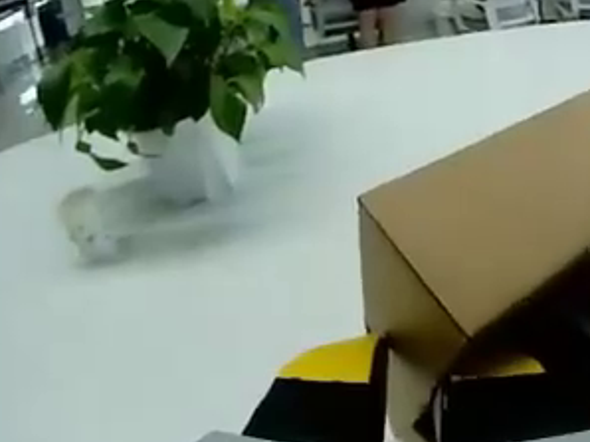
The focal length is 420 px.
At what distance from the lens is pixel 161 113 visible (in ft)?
1.51

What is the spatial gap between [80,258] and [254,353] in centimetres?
33.9

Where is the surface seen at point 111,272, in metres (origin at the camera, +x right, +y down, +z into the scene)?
(-0.242, 0.073, 0.509)

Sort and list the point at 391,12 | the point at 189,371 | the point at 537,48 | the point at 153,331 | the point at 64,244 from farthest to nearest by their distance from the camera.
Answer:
the point at 391,12 > the point at 537,48 > the point at 64,244 > the point at 153,331 > the point at 189,371

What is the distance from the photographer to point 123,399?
35.1 centimetres

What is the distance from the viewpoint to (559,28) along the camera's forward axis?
2.865ft

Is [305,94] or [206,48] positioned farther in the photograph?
[305,94]

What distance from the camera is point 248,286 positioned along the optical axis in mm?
432

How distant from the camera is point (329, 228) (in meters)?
0.47

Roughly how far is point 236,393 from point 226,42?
38.3 centimetres

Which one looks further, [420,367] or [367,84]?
[367,84]

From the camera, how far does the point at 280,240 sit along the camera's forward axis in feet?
1.57

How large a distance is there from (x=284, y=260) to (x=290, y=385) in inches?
14.14

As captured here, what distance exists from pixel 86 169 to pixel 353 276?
66.3cm

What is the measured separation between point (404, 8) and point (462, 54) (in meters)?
2.23

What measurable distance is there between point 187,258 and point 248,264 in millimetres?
87

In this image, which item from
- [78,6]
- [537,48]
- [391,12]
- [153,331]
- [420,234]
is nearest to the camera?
[420,234]

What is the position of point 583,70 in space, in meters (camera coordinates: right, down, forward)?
(0.553, -0.286, 0.636)

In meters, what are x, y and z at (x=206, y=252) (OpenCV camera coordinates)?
(-0.107, 0.039, 0.495)

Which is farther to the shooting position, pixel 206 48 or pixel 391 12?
pixel 391 12

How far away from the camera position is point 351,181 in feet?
1.75

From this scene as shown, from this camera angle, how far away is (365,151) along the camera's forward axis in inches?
23.11

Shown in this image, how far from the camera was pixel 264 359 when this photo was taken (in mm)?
355
